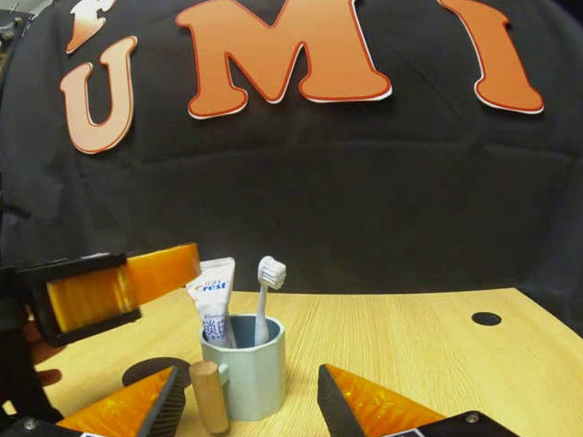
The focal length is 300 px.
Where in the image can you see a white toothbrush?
[270, 271]

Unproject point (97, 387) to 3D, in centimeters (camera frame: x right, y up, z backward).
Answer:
(-21.8, -22.0, -22.4)

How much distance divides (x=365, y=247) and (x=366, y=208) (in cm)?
8.0

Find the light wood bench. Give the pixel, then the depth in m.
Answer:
[442,366], 0.265 m

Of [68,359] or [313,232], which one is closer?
[68,359]

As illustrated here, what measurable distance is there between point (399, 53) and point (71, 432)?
580 mm

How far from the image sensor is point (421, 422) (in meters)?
0.075

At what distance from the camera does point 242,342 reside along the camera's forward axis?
26.3 centimetres

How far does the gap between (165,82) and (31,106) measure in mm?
440

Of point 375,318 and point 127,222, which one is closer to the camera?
point 375,318

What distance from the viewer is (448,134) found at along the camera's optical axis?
0.415m

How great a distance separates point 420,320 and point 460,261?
15.9 cm

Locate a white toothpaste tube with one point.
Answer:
[214, 297]

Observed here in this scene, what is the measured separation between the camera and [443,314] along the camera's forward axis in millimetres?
406

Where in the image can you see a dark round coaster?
(152,370)

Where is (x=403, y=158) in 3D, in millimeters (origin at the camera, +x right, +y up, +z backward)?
(186, 114, -443)

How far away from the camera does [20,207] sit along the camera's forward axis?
0.484 metres

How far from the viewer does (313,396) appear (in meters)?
0.242

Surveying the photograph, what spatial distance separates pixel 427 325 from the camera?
37.7 centimetres

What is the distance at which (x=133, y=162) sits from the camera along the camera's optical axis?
52.1cm

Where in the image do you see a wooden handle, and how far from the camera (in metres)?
(210, 398), 0.168 metres
